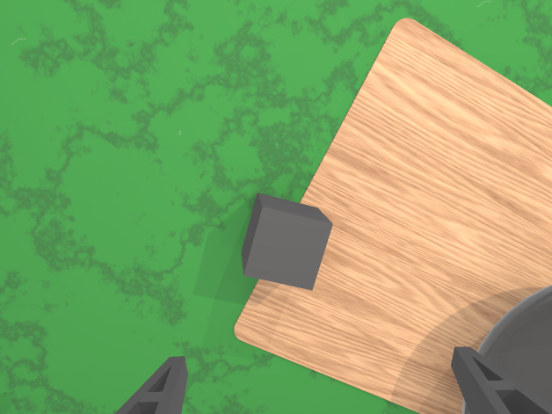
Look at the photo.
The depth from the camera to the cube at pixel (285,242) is 9.2 inches.
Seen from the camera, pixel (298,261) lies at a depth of 9.3 inches.
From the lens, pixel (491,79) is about 10.6 inches away.
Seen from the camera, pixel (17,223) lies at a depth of 10.1 inches.
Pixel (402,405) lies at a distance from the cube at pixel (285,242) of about 6.9 inches.
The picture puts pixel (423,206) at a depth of 11.1 inches.
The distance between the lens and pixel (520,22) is 10.4 inches.
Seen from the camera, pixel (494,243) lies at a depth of 11.6 inches.
